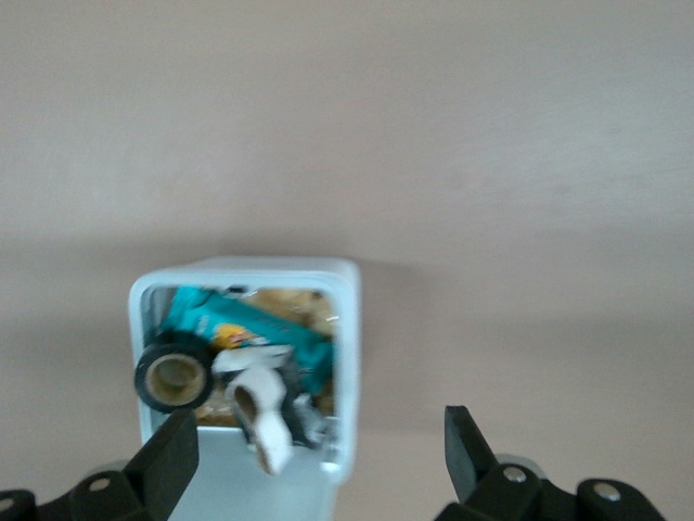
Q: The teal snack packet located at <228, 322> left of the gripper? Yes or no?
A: yes
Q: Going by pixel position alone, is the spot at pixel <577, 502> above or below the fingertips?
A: below
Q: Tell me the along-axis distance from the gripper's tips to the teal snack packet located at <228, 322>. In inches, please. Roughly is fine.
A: 5 inches
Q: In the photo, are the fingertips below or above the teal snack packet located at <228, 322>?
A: below
